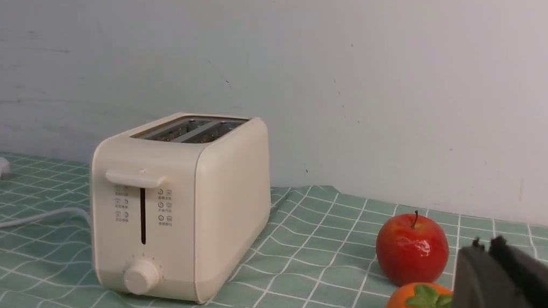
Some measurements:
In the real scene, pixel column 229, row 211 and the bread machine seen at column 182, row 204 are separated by 70 millimetres, point to point.
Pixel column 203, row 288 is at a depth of 487 millimetres.
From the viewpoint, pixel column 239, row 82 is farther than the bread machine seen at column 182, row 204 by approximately 355 millimetres.
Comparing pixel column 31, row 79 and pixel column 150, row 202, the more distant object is pixel column 31, row 79.
